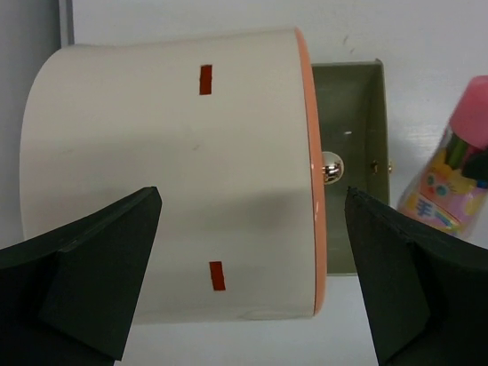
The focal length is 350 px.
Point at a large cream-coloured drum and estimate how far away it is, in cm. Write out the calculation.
Position in the image: (209, 121)
Endpoints: (21, 188), (321, 171)
Apparent size = √((321 − 21)² + (188 − 171)²) = 300 px
True size ≈ 16.8 cm
Distance = focal length × true size ÷ apparent size = 350 × 16.8 ÷ 300 = 19.6 cm
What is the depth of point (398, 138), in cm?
44.2
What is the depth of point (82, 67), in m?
0.211
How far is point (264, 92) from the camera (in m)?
0.197
